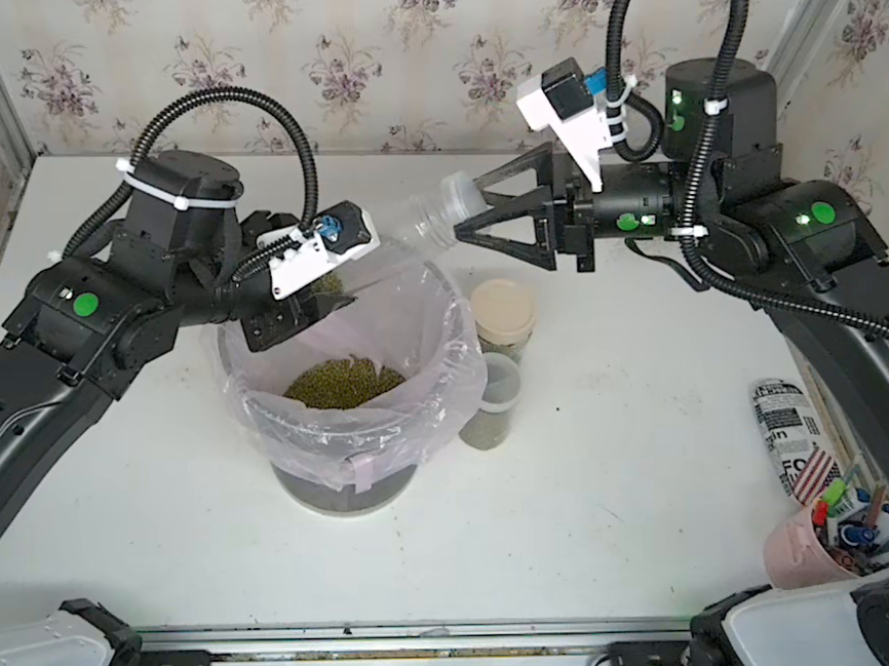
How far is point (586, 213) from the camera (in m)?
0.529
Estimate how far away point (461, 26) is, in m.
1.112
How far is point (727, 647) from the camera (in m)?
0.655
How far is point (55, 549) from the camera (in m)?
1.308
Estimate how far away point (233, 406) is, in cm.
66.9
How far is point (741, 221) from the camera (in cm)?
48.2
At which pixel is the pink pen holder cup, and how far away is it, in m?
(796, 554), 0.763 m
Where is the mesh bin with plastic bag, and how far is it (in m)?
(346, 407), 0.661 m
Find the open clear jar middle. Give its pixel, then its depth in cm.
(487, 430), 90.3 cm
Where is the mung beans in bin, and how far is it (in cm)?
(339, 384), 93.3 cm
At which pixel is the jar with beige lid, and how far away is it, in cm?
(505, 321), 85.6 cm
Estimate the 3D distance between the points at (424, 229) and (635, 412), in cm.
52.0
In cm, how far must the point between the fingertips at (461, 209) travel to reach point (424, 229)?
3.8
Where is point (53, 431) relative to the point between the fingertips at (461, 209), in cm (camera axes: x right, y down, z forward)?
-28.9, 15.2, -10.1
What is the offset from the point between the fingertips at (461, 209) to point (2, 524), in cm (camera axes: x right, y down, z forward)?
-28.7, 18.5, -17.6
